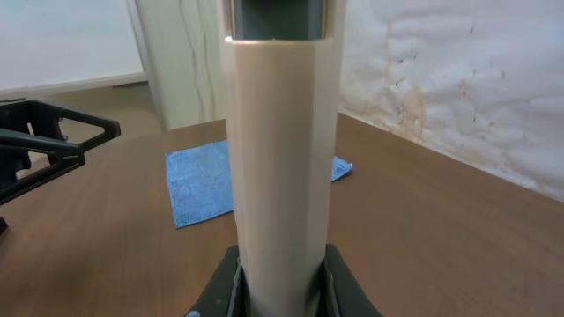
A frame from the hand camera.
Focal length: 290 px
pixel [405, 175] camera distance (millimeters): 488
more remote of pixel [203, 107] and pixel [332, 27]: pixel [203, 107]
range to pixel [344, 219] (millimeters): 397
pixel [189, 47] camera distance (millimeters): 1335
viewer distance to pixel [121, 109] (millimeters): 1338
